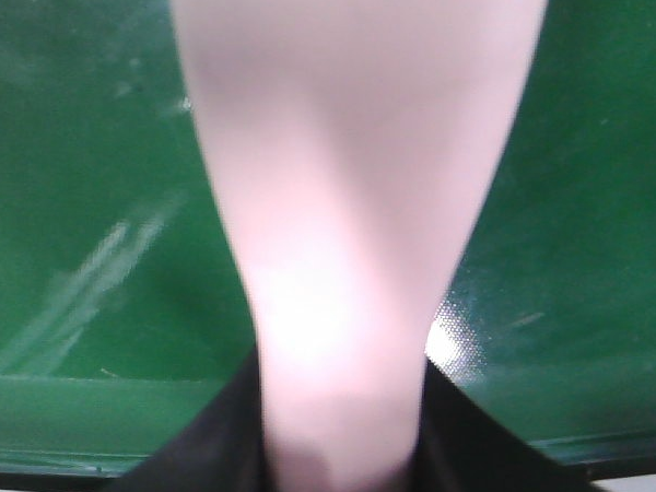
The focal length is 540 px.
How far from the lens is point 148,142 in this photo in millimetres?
135

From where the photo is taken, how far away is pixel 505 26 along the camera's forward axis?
10.9cm

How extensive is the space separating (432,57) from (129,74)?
0.261ft

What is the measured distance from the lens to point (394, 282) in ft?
0.265

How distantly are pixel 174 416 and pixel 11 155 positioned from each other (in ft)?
0.313

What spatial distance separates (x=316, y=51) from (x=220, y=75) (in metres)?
0.021

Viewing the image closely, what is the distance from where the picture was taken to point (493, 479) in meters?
0.070

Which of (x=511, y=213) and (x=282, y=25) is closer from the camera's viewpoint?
(x=282, y=25)

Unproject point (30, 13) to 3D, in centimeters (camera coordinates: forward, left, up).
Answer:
(12.0, 6.6, 5.2)

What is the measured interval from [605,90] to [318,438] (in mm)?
103

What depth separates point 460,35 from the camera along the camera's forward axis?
8.1cm

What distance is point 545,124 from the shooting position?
0.131 metres

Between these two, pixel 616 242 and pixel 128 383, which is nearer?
pixel 616 242

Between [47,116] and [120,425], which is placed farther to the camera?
[120,425]

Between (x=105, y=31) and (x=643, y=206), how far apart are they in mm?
139

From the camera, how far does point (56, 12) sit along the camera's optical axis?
12.0cm

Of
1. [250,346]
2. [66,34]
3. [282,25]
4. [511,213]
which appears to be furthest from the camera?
[250,346]

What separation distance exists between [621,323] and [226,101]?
13.5 cm

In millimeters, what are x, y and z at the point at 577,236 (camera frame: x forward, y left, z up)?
(146, -67, 3)

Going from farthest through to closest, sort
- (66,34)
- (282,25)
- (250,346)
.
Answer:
(250,346) → (66,34) → (282,25)

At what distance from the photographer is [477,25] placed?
8.5cm

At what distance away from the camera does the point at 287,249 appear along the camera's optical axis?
0.081 meters

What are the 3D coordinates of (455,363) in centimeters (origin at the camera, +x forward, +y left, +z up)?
(17.0, -4.0, -3.7)
